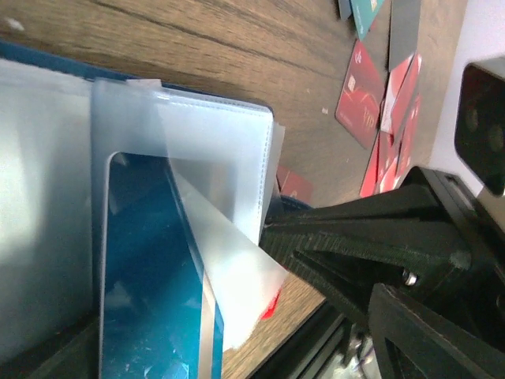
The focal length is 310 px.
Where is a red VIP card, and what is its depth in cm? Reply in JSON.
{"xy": [411, 124], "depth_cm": 36.6}
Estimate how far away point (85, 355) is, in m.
0.060
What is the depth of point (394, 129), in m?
0.310
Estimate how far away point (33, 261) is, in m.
0.065
